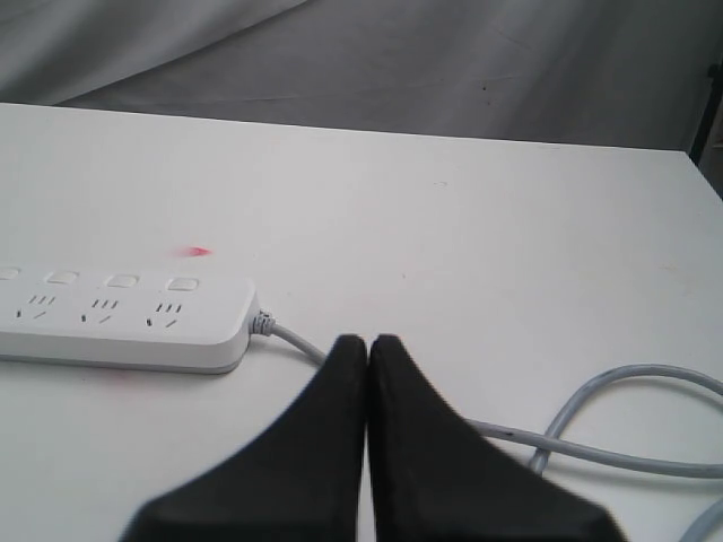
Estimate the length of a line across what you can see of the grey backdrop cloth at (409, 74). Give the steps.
True size ≈ 116.1 cm
Edges: (139, 74), (705, 74)
Size in pixels = 705 - 139 = 566 px
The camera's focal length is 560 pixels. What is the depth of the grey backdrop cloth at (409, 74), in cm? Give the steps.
Distance = focal length * true size / size in pixels = 560 * 116.1 / 566 = 114.9 cm
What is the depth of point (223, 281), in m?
0.39
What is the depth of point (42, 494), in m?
0.28
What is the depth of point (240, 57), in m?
1.17
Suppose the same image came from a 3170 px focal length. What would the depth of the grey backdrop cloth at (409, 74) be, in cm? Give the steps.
Distance = focal length * true size / size in pixels = 3170 * 116.1 / 566 = 650.2 cm
